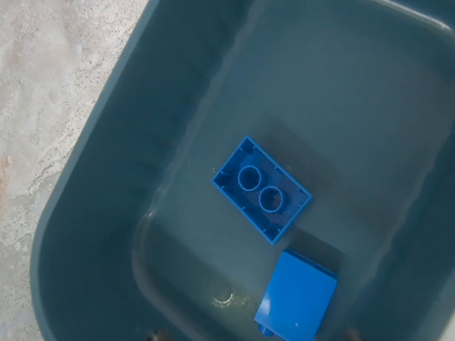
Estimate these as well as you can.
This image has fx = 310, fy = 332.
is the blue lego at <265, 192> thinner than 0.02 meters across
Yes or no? no
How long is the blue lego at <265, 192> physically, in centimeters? 5 centimeters
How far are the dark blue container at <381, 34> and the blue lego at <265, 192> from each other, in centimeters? 11 centimeters
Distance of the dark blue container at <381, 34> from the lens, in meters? 0.18 meters
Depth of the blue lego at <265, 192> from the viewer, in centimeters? 17 centimeters
